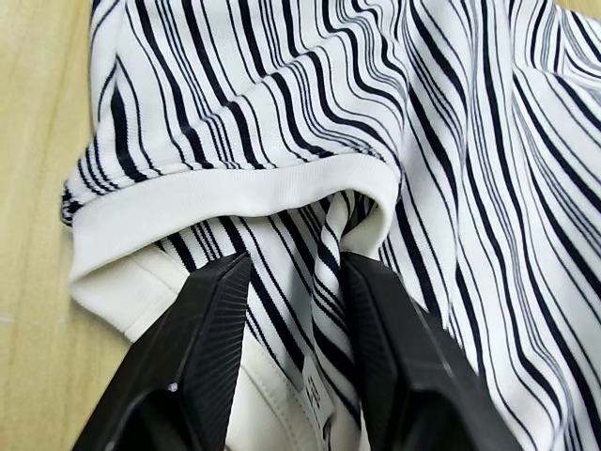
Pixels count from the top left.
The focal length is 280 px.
Prompt: distance camera point (428, 38)
In millimeters, please.
Response: 124 millimetres

Prompt: From where this photo was taken, how far away is point (99, 234) (millimeters)?
Response: 96 millimetres

Prompt: For point (407, 32) and point (213, 205), how much farther from the camera is the first (millimeters)?
Response: 26 millimetres

Prompt: how far point (99, 234) from point (402, 71)
In millimeters, please.
Response: 133 millimetres

Prompt: Tell me which of point (402, 71) and point (293, 384) is more distant from the lens.
Response: point (402, 71)

Prompt: Distance of point (238, 75) from the lens (millimeters)?
Response: 123 millimetres

